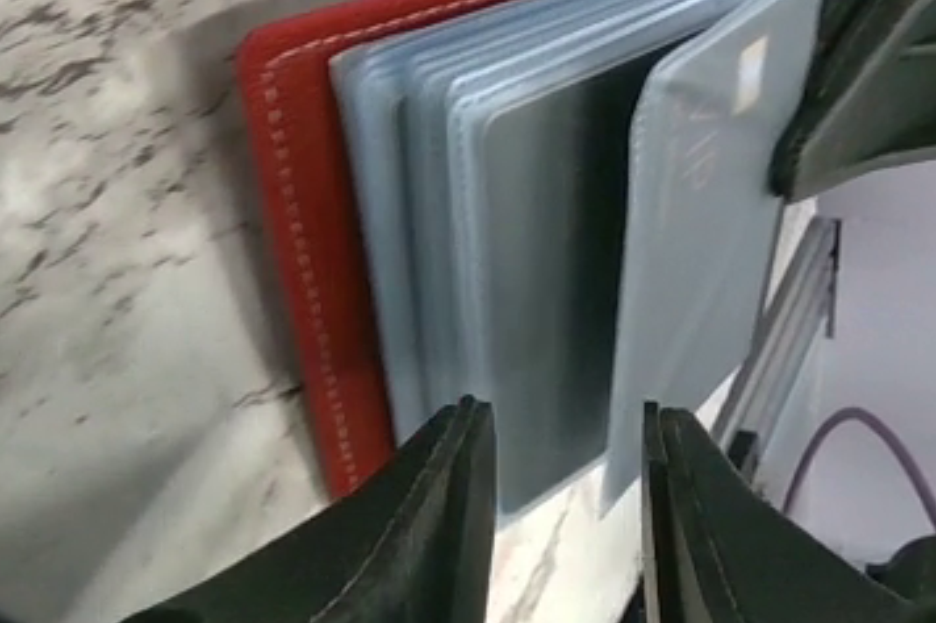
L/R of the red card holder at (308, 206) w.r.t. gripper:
left
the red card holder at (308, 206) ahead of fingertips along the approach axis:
2.1 cm
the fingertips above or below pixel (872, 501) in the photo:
above
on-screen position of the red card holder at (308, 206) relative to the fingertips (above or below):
above
